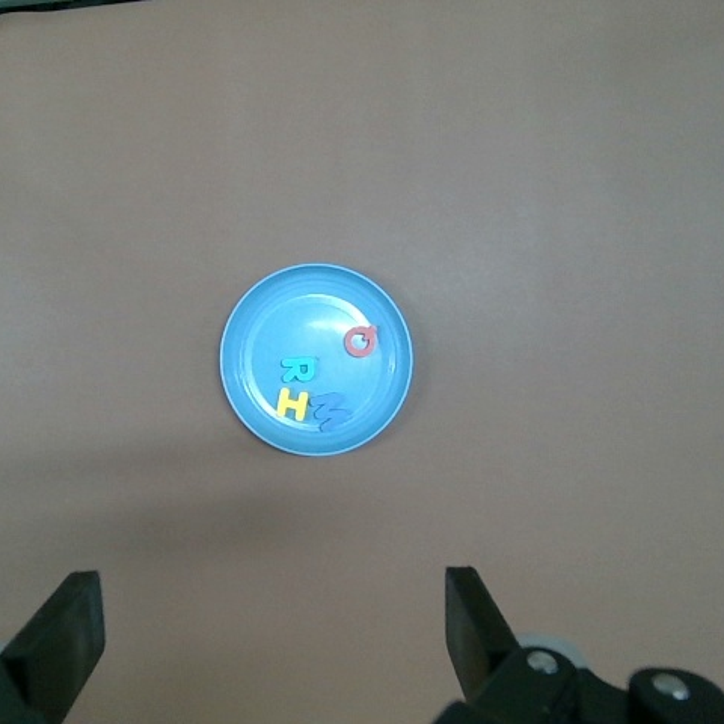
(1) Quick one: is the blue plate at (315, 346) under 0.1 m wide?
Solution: No
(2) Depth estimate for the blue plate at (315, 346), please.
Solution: 0.616 m
